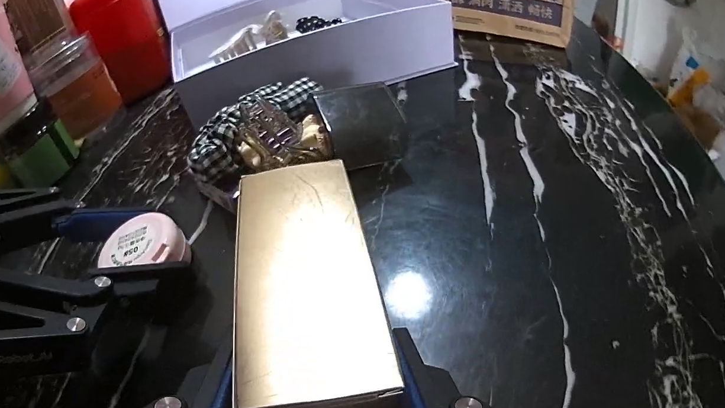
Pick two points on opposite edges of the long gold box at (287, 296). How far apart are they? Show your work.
Real span ≈ 4.4 cm
Edge pixels: (234, 307), (377, 280)
Span in pixels = √((377 - 234)² + (307 - 280)²) = 146 px
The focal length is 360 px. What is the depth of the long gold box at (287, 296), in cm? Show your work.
Depth = focal length × real span / span in pixels = 360 × 4.4 / 146 = 10.8 cm
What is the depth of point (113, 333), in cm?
15.9
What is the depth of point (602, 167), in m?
0.165
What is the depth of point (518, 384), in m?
0.108
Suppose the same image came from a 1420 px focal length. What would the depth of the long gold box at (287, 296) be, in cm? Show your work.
Depth = focal length × real span / span in pixels = 1420 × 4.4 / 146 = 42.8 cm
